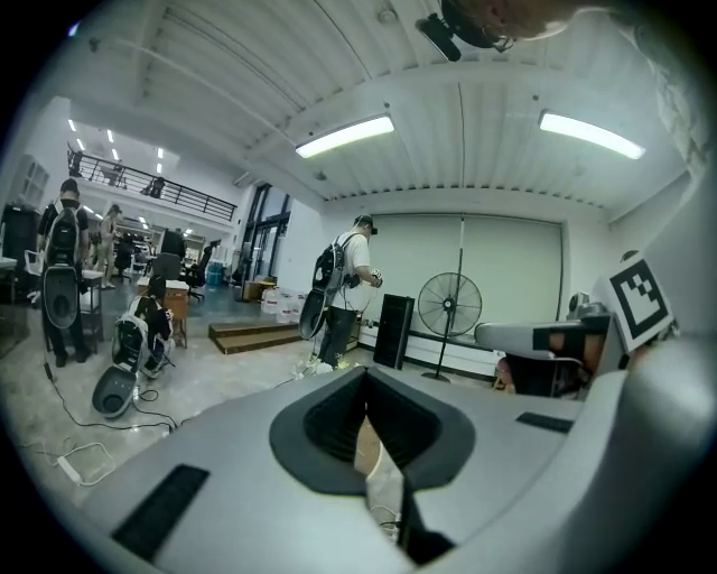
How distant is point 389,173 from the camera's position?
7.579 feet

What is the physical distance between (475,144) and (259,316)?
406.2 centimetres

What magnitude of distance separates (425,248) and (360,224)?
164.3cm

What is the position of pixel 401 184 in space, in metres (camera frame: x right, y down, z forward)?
(0.703, -1.689, 2.552)

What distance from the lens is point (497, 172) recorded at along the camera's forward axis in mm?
1635

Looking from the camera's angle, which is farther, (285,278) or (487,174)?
(285,278)

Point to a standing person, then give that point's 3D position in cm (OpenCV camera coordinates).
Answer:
[342, 293], at (-15.5, 7.3, 149.6)

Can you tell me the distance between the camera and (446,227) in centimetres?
262.7

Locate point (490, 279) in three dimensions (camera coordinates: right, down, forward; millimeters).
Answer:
(2031, -82, 2255)

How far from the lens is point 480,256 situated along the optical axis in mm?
2347

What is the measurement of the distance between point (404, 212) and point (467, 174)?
1234 mm

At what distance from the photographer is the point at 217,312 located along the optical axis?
7.702ft

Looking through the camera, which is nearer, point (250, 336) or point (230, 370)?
point (230, 370)

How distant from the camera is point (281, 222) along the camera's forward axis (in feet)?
15.109

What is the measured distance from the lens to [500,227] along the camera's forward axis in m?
2.189

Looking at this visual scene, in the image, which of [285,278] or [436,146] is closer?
[436,146]

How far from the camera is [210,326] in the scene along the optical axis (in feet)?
6.216

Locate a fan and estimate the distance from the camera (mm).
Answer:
(448,306), 1921 mm

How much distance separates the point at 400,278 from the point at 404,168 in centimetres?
178.4
